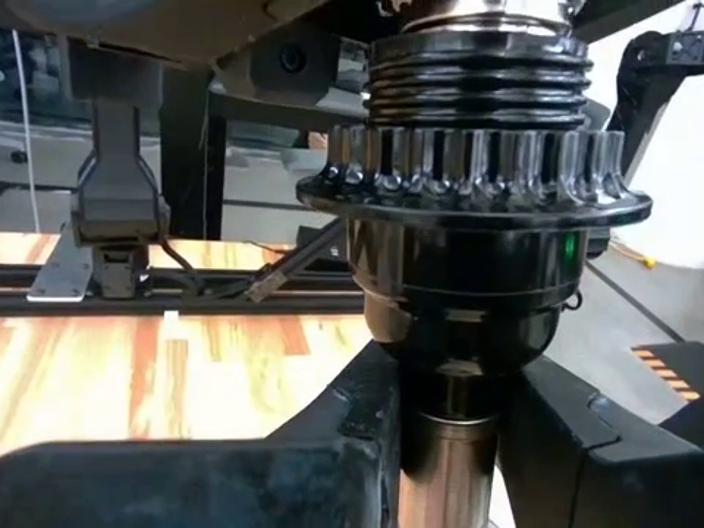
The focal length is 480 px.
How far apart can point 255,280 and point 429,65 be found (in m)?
0.554

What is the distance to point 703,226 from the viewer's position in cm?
277.7

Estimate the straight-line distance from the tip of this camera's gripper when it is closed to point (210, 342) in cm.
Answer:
48.7

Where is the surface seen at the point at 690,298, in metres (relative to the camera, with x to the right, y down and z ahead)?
(1.979, 0.201, 2.601)

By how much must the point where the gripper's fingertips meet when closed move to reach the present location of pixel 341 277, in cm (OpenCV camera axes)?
(-3.4, 0.1, 59.8)

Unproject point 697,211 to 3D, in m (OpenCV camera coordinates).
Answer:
(2.147, -0.325, 2.761)

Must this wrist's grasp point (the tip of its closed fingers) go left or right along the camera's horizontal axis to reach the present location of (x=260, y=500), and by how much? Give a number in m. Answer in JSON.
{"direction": "left", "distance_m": 0.026}

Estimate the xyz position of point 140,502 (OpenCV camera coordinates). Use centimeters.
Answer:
(-1.6, 1.8, 3.6)

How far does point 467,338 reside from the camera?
0.241 feet

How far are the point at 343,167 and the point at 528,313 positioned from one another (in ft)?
0.122

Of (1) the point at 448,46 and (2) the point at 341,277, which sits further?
(2) the point at 341,277

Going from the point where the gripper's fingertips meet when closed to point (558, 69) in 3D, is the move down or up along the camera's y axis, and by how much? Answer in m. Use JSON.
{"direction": "up", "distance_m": 0.047}

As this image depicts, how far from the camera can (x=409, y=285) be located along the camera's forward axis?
0.073 m

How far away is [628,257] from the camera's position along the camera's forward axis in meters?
2.984

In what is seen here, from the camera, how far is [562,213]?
0.205ft

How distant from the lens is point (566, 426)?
60mm

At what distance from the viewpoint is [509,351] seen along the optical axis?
75mm

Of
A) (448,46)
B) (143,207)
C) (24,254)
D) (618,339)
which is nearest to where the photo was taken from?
(448,46)

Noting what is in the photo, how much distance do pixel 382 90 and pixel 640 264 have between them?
340.4 centimetres

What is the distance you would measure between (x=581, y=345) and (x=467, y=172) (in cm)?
213.8

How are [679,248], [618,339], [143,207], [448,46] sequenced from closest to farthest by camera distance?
[448,46] → [143,207] → [618,339] → [679,248]

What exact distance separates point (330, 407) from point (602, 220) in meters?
0.047

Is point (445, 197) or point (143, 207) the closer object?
point (445, 197)

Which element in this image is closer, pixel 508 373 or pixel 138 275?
pixel 508 373

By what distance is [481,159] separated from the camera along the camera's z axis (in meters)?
0.064

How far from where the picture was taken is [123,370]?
494 mm
